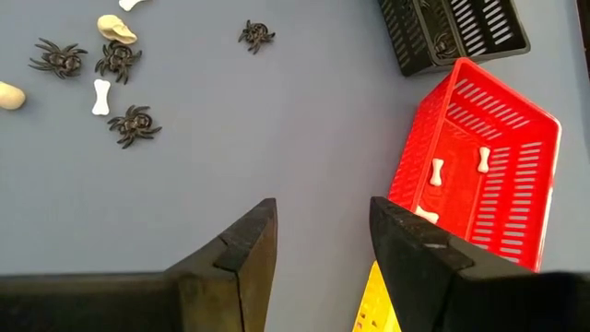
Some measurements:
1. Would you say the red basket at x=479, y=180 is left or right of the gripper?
Right.
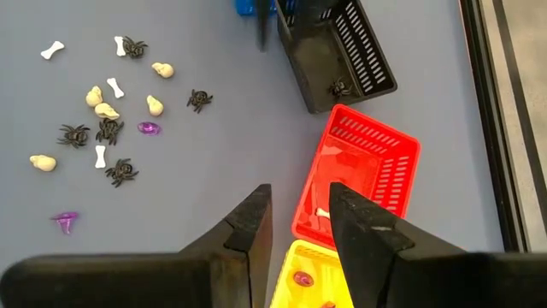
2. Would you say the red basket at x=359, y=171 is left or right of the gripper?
Right.
